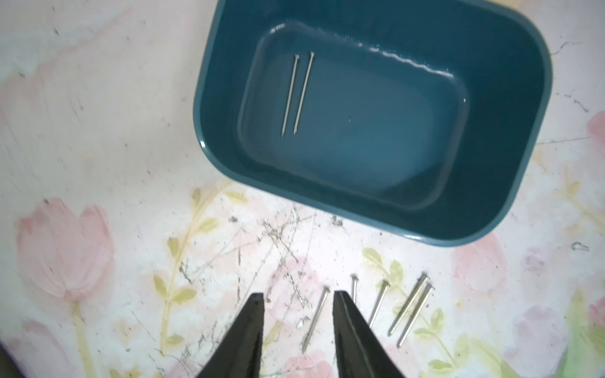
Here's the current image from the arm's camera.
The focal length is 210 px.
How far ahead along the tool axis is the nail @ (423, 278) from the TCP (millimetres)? 95 millimeters
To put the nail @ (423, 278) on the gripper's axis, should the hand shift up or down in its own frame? down
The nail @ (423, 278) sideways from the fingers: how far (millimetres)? right by 130 millimeters
